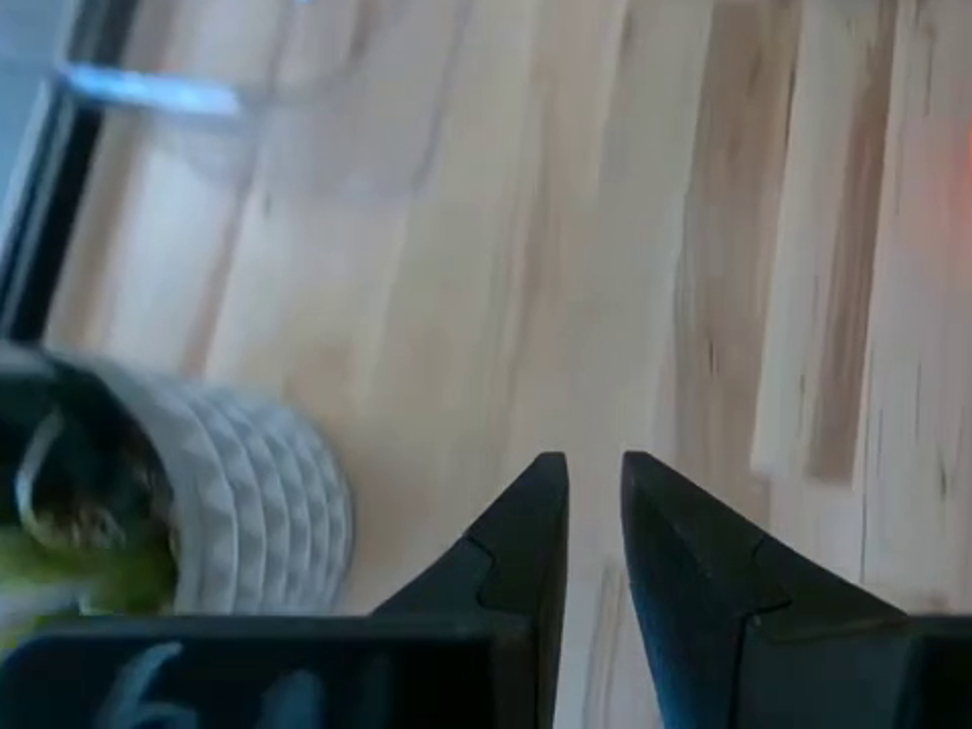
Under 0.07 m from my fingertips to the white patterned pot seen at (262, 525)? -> no
